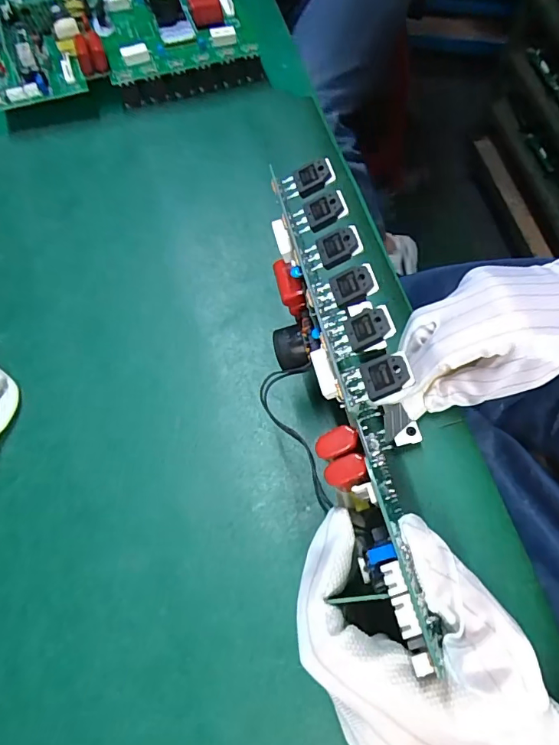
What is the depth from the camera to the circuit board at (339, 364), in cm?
21.4
